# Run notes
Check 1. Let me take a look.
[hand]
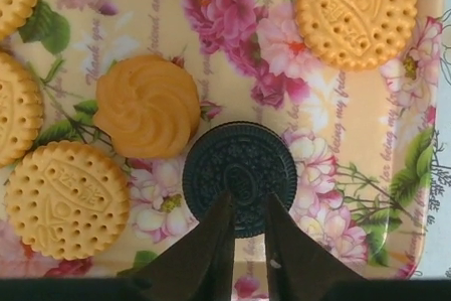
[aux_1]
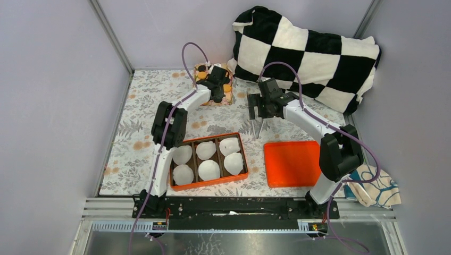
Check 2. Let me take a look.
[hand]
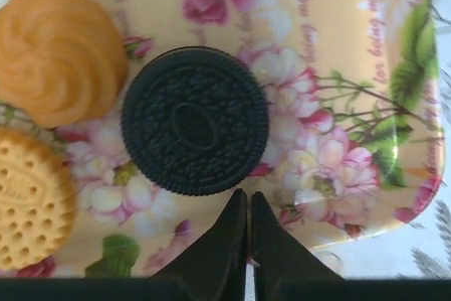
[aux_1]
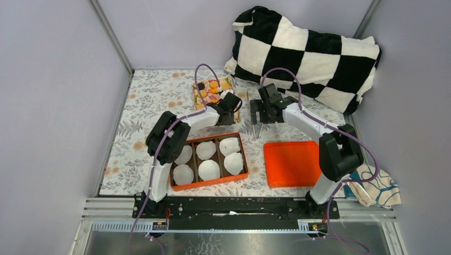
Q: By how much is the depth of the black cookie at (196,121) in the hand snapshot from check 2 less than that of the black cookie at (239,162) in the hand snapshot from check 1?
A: 0.041 metres.
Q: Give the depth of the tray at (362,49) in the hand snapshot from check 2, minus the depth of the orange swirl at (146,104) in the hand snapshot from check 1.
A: -0.021 metres.
